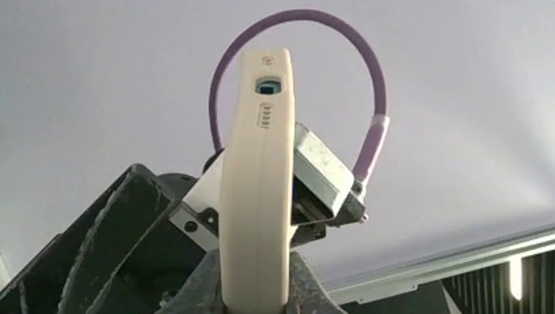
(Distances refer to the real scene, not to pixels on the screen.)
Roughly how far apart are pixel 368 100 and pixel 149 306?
61.8 centimetres

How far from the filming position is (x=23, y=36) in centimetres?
75.5

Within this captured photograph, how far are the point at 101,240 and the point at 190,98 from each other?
23.06 inches

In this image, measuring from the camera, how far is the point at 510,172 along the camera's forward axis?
92.0cm

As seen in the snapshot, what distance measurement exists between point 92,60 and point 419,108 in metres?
0.461

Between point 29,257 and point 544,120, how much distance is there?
0.806 metres

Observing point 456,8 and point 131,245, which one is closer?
point 131,245

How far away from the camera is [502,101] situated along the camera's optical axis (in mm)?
869

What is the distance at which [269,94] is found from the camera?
11.7 centimetres

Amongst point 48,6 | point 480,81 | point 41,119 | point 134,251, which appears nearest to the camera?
point 134,251

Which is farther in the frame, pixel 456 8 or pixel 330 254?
pixel 330 254

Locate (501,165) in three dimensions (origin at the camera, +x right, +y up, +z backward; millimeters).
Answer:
(346, -14, -913)

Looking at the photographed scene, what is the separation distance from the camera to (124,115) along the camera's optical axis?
2.666 feet

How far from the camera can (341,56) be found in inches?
32.01

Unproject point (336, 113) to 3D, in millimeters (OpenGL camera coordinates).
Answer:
(83, 60, -844)

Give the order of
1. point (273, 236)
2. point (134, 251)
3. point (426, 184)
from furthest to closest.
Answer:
point (426, 184)
point (134, 251)
point (273, 236)

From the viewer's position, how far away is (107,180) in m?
0.847

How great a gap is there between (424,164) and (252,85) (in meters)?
0.810

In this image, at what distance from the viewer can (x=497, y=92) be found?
2.824 feet

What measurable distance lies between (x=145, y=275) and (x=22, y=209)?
654 millimetres

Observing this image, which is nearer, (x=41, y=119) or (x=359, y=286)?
(x=41, y=119)

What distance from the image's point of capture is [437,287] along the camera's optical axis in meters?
1.087

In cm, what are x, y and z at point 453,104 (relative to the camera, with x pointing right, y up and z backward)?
(25.5, 7.5, -86.1)
